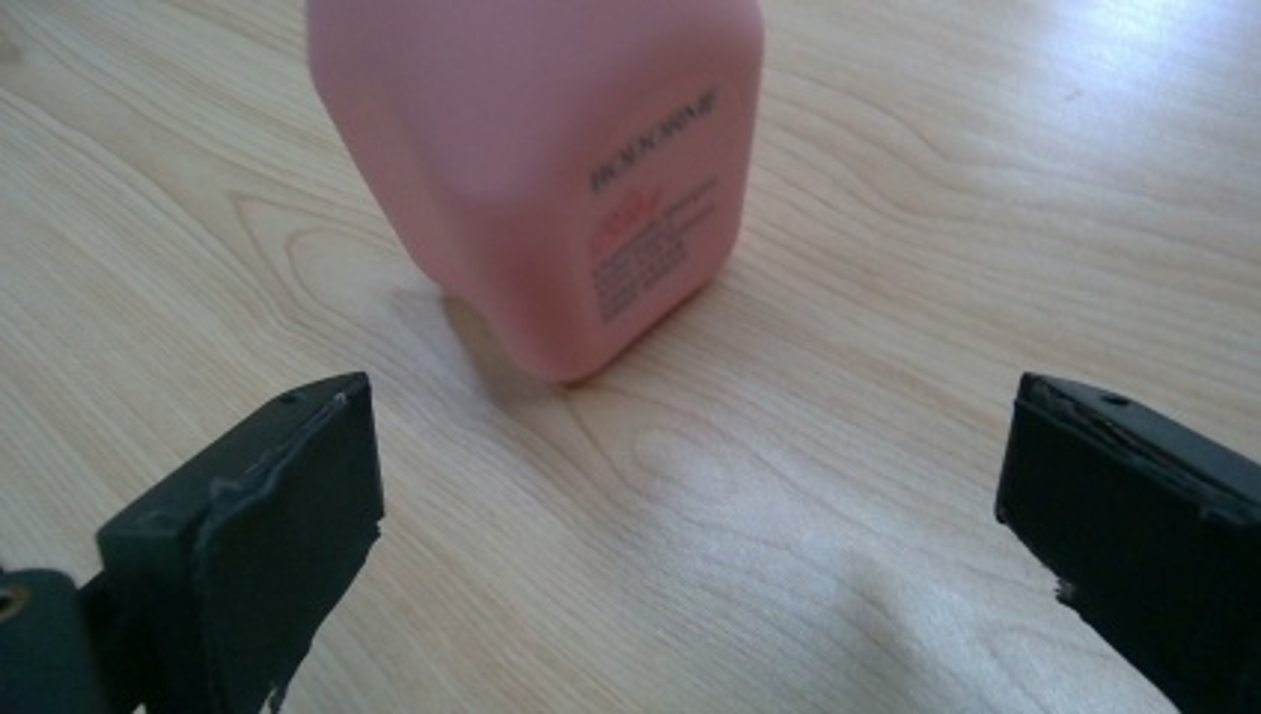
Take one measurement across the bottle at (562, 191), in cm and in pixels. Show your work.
Physical size ≈ 7.9 cm
Endpoints: (373, 191), (745, 191)
Size in pixels = 745 - 373 = 372 px
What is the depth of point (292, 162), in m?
0.204
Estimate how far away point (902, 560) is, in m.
0.129
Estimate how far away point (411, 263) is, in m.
0.178
